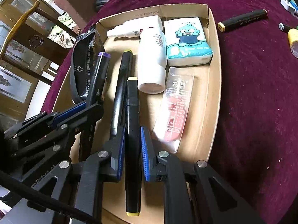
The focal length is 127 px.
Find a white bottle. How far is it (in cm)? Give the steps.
Position in the image: (151, 60)
Opposite edges: (136, 60), (166, 61)
Span in pixels = √((166 − 136)² + (61 − 60)²) = 30 px
Physical span ≈ 3.3 cm
Depth = focal length × physical span / span in pixels = 127 × 3.3 / 30 = 14.0 cm
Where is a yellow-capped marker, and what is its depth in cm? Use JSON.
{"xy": [132, 127], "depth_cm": 11.4}
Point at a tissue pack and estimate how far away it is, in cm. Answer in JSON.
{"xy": [188, 41], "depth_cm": 12.6}
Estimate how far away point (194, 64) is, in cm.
13.2
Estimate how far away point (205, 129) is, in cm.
9.9
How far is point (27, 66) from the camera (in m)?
1.969
